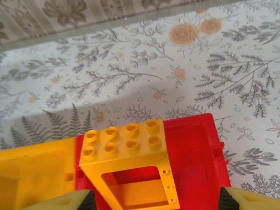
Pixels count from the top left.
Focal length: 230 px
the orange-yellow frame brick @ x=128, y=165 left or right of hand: left
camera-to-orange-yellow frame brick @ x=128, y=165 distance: 16.9 cm
